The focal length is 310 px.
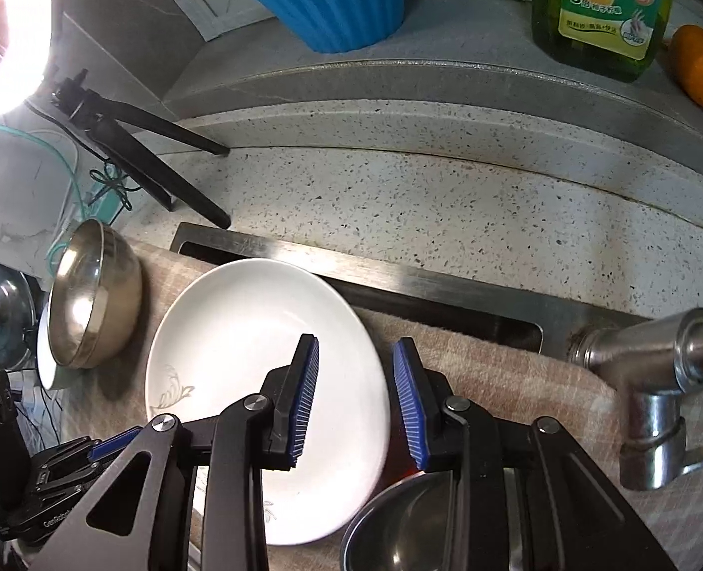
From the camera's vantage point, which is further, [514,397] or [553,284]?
[553,284]

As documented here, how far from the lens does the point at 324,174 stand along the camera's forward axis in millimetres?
255

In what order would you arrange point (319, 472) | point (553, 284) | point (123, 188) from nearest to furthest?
point (319, 472)
point (553, 284)
point (123, 188)

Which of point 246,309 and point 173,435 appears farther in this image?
point 246,309

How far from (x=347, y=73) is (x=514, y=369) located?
0.22 m

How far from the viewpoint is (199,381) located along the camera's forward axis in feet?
0.67

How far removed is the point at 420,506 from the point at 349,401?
7.1 cm

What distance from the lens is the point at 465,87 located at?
0.16 m

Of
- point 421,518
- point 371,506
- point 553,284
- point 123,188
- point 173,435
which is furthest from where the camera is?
point 123,188

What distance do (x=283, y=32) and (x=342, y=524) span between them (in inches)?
14.58

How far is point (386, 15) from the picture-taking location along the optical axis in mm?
146

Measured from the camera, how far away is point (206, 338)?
0.21 meters

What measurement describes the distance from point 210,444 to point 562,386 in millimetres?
168

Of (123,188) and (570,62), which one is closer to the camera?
(570,62)

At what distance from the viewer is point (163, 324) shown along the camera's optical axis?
0.644ft

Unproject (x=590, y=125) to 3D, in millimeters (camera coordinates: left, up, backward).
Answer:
(-156, 101, -134)

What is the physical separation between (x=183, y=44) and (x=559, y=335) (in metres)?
0.48

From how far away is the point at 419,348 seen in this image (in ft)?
0.56

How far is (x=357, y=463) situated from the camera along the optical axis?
5.56 inches

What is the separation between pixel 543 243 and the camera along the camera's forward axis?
0.606 ft

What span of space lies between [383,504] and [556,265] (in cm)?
18.1

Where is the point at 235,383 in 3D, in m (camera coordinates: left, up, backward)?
(0.081, -0.069, -0.199)

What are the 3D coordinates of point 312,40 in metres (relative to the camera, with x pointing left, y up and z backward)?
(0.028, 0.174, -0.167)
